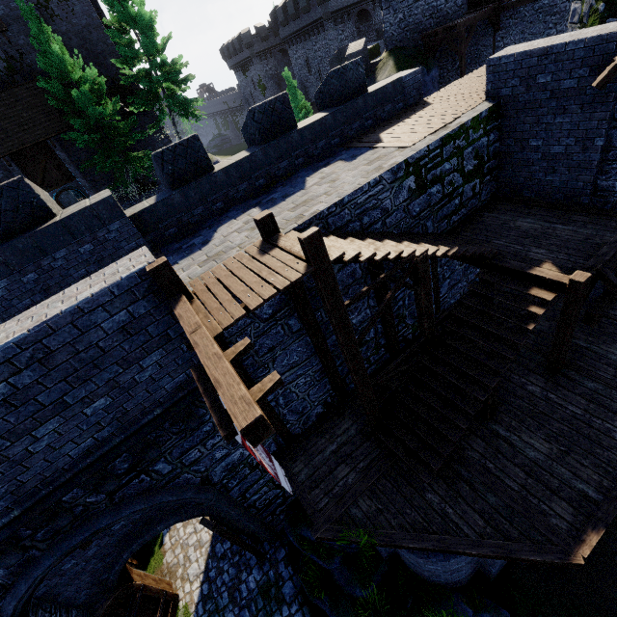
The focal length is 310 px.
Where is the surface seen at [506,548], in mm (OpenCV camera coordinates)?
(4051, 4899, 6309)

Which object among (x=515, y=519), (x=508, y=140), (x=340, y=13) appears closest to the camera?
(x=515, y=519)

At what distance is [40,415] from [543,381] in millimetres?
11373

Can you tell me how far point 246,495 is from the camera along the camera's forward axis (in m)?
9.47

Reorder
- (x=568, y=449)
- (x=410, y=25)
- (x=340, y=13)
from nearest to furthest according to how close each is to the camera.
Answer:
(x=568, y=449), (x=410, y=25), (x=340, y=13)

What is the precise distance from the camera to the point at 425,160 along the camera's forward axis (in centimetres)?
796

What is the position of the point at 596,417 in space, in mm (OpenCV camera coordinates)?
(6989, 2657, 7492)

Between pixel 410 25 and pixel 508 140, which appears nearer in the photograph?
pixel 508 140

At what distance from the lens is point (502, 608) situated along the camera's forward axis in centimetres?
824

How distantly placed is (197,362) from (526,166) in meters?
10.6

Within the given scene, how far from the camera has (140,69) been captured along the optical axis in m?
21.1

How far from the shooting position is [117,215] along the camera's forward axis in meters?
7.50

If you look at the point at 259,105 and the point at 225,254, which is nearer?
the point at 225,254

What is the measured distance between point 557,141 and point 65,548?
15.2 meters

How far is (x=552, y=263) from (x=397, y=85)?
25.9 ft

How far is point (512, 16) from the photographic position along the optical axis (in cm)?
1888

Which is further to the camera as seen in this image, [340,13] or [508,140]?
[340,13]

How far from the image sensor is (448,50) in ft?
69.5

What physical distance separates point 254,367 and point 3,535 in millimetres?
5260

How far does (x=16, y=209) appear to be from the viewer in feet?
22.8

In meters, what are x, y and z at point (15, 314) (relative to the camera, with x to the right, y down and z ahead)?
(-6.82, 0.15, 7.20)

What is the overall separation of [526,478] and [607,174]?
779 centimetres

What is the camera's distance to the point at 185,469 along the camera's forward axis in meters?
7.73
